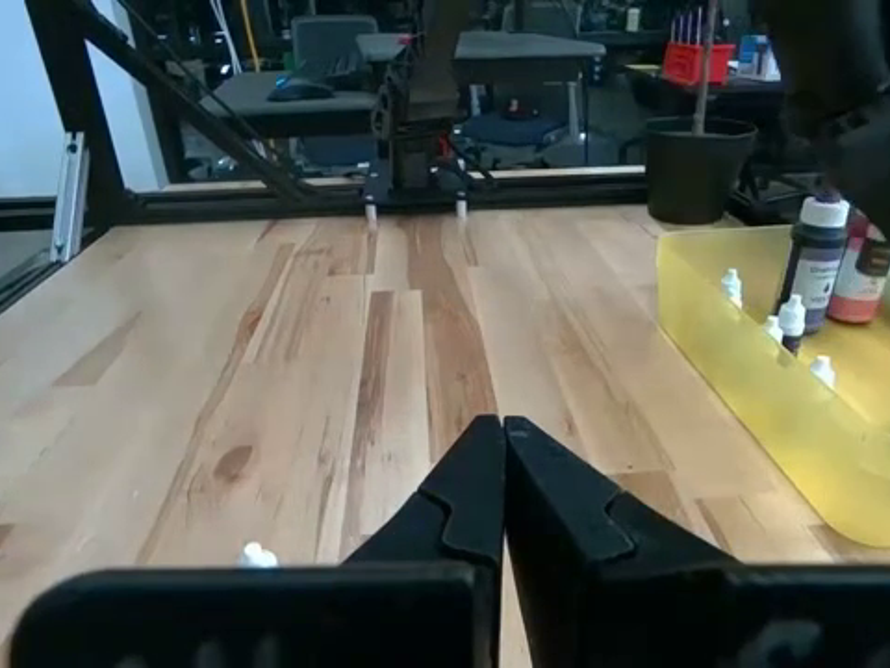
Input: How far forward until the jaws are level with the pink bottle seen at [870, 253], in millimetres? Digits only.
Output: 325
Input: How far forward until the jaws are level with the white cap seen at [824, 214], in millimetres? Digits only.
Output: 322
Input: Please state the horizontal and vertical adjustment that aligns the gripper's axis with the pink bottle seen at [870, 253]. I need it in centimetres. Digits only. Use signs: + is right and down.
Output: [29.2, 3.8]
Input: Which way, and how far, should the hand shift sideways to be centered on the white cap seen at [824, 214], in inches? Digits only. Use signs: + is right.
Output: 9.9
